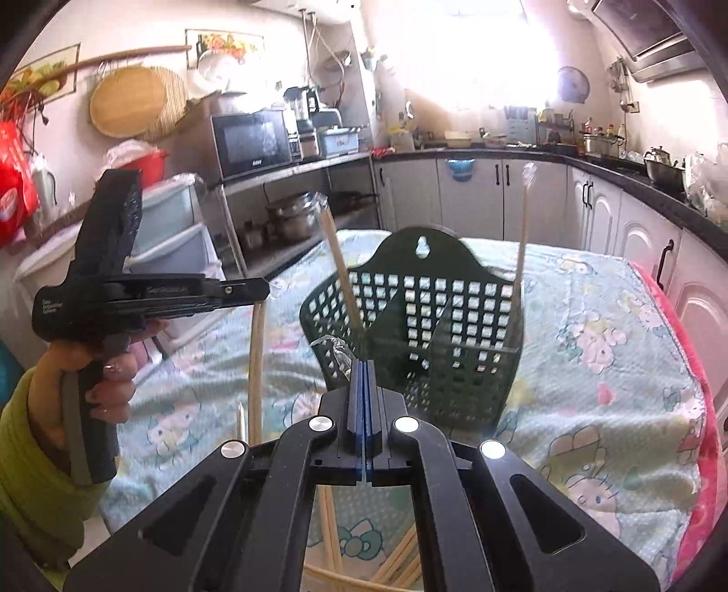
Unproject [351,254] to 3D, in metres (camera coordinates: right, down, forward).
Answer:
(-0.024, -0.103, 0.629)

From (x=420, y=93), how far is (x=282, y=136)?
143.3cm

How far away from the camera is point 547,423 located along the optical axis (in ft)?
0.64

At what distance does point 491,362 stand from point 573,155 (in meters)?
1.95

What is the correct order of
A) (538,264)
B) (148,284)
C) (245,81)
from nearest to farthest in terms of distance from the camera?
(148,284), (538,264), (245,81)

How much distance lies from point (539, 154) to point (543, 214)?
0.37 m

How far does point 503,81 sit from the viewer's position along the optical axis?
1434 millimetres

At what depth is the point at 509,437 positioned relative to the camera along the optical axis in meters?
0.20

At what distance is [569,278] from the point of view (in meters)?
0.40

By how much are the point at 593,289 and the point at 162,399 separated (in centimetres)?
69.1

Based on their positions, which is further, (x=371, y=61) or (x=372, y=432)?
(x=371, y=61)

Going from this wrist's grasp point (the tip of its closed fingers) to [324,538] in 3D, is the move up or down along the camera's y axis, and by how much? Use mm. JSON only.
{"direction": "down", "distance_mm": 145}

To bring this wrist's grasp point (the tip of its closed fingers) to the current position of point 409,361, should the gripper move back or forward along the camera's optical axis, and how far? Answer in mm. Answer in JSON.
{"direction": "forward", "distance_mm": 85}

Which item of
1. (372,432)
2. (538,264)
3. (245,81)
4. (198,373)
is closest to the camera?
(372,432)

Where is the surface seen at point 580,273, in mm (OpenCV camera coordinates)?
(409, -48, 402)

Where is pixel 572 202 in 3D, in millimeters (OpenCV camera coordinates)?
(1163, -535, 1150)

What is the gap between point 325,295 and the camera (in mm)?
261

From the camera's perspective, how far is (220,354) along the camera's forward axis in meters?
0.38

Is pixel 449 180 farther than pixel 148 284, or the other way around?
pixel 449 180

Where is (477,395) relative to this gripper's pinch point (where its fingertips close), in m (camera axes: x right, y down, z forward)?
(0.087, 0.037, 0.063)

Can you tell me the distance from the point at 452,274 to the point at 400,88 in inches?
90.88

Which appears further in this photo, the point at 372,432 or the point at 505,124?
the point at 505,124

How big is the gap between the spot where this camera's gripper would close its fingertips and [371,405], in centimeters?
4.0

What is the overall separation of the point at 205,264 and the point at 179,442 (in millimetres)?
786

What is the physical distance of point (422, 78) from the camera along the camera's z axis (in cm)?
170.6

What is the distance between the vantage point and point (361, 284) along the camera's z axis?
27.8 cm

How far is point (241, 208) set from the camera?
129.8 centimetres
